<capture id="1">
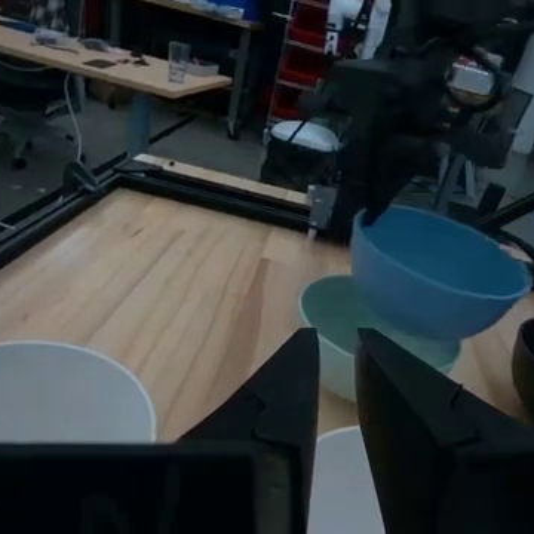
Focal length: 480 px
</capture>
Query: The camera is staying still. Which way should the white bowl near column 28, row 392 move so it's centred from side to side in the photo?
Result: right
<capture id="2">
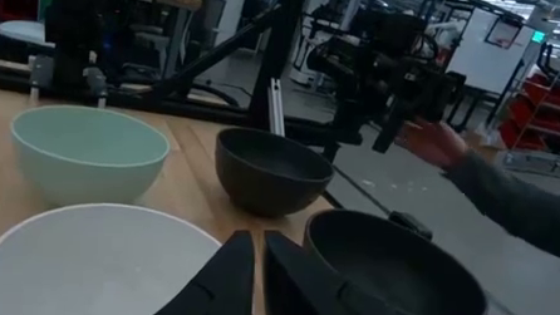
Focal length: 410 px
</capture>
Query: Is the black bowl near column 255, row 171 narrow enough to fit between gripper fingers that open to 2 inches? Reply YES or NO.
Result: NO
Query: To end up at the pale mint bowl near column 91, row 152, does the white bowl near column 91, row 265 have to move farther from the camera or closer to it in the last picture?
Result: farther
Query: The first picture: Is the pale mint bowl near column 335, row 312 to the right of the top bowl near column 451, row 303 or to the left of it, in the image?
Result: left
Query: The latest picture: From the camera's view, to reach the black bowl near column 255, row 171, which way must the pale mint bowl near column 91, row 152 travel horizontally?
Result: right
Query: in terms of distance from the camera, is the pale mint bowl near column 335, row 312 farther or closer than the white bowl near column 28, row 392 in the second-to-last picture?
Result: farther
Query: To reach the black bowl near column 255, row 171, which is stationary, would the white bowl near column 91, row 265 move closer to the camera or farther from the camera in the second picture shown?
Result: farther
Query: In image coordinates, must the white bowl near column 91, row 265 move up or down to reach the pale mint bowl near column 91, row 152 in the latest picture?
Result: up
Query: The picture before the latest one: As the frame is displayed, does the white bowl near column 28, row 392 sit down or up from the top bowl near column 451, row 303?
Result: down
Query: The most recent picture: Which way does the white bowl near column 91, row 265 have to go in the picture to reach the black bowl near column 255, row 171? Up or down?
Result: up
